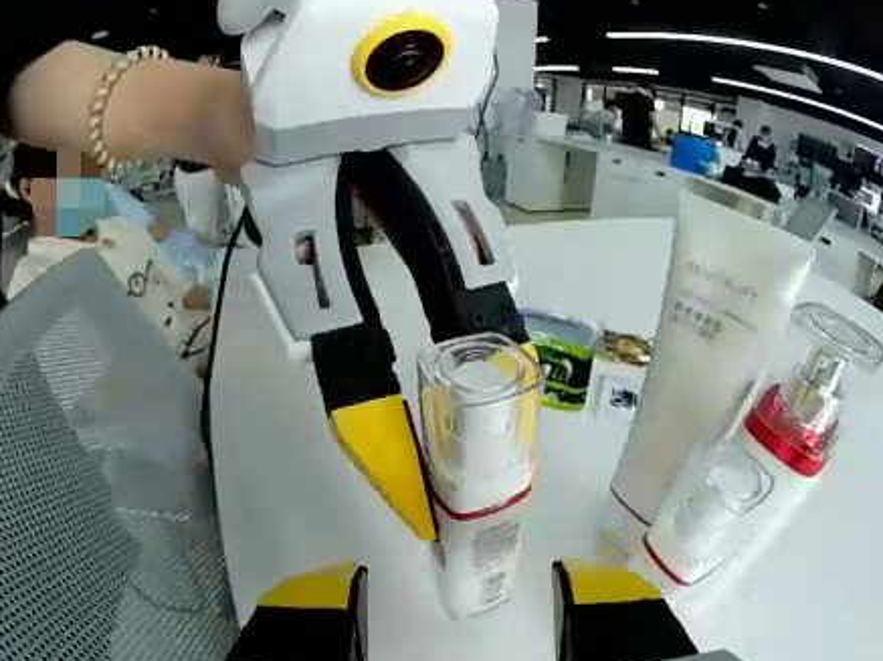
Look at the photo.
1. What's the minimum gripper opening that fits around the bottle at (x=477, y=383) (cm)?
around 3.0 cm
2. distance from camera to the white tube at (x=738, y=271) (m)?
around 0.131 m
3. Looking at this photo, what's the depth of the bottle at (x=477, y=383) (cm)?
around 10.3 cm
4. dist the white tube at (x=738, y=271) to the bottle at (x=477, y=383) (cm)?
around 11.0 cm
